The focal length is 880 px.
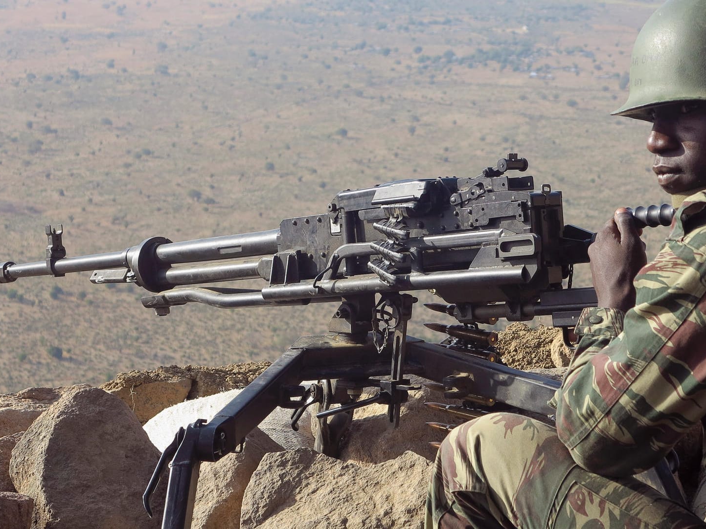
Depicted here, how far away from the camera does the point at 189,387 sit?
6.99 metres

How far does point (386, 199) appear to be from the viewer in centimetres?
419

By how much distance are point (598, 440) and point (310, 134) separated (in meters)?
73.2

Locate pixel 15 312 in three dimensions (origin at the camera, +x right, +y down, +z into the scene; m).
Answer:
(-18.25, 2.58, 48.67)

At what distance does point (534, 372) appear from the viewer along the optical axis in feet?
15.8

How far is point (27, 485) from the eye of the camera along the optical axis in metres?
4.56

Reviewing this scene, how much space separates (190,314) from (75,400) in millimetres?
41618

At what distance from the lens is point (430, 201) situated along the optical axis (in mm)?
4015

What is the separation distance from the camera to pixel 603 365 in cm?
226

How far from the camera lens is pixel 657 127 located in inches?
101

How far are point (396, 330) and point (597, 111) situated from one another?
69.5 m

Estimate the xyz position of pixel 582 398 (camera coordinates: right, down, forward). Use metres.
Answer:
(0.61, 0.36, 2.32)

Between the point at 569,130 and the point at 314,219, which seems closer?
the point at 314,219

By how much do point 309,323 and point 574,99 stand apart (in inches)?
1609

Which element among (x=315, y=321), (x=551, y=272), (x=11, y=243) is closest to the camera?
(x=551, y=272)

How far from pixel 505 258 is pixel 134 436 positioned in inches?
93.1

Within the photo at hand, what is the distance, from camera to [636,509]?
2.31m

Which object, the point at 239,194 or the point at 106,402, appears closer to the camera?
the point at 106,402

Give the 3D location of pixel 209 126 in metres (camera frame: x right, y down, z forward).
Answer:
(-12.79, -12.28, 79.32)

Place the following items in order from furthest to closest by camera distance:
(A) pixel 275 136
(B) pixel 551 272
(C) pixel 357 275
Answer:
(A) pixel 275 136, (C) pixel 357 275, (B) pixel 551 272

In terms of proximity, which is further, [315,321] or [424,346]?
[315,321]

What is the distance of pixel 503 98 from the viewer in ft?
255

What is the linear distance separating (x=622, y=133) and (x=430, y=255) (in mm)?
62245
